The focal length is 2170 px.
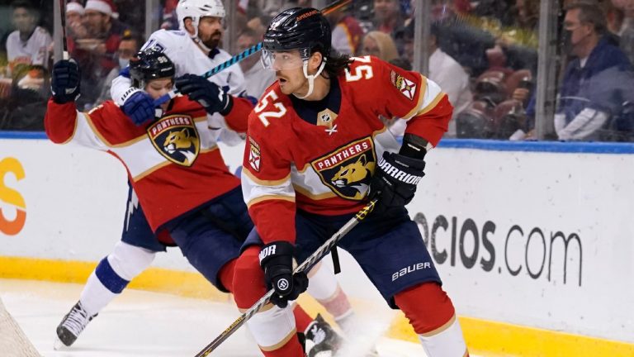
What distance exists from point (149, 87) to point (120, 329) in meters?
1.98

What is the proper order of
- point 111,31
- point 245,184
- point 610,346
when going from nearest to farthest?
1. point 245,184
2. point 610,346
3. point 111,31

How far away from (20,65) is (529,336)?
588 cm

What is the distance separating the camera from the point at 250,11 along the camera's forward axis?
1193cm

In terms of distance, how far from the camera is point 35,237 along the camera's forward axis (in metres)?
12.8

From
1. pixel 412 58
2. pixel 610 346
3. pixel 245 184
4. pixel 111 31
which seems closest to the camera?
pixel 245 184

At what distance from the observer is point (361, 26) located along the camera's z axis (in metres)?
10.9

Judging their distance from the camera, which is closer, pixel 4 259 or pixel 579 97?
pixel 579 97

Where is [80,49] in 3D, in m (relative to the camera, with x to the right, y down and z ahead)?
(-1.44, -0.78, 13.19)

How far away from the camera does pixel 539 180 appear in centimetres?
859

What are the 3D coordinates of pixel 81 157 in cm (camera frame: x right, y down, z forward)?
(-137, -12, 1260)

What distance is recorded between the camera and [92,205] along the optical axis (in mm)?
12562

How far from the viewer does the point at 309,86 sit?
6172 millimetres

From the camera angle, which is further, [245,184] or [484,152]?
[484,152]

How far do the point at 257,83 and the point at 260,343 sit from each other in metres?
5.31

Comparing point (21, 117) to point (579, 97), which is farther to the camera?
point (21, 117)

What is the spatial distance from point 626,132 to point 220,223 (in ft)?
5.28

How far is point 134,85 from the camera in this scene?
8555 millimetres

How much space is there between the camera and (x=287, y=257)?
6055 millimetres

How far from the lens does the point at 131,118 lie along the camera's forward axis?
8.23 meters

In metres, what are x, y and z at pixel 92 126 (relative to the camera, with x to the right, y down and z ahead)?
(-0.87, -0.20, 8.46)

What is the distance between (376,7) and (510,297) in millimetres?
2463

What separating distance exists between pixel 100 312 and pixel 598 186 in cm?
359
